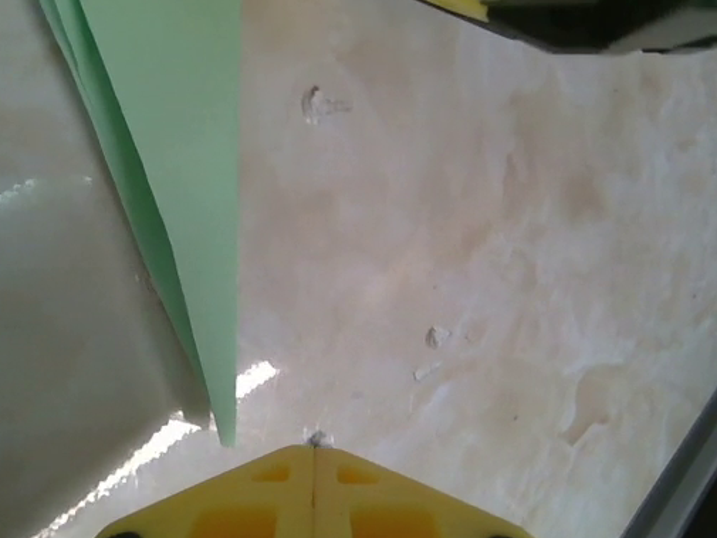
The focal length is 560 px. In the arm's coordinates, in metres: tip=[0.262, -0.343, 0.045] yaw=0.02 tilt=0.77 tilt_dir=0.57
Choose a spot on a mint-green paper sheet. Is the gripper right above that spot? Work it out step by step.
Mint-green paper sheet: pixel (141, 0)
Going straight down, the gripper lands at: (220, 424)
Gap right in the picture: about -0.016 m
Gap up in the picture: about 0.082 m
Picture right, in the arm's axes = (cos(yaw), sin(yaw)) = (cos(0.02), sin(0.02)) = (1.000, 0.020)
Picture up, in the arm's axes = (-sin(yaw), cos(yaw)) = (-0.020, 1.000)
Move = gap right * picture right + gap up * picture up = -0.016 * (1.000, 0.020) + 0.082 * (-0.020, 1.000) = (-0.018, 0.082) m
Goal = tip + move = (0.262, -0.343) + (-0.018, 0.082) = (0.244, -0.261) m
Length of the move = sqrt((-0.018)^2 + 0.082^2) = 0.084 m
Lined up (within 0.02 m)? 0.084 >= 0.02, so no
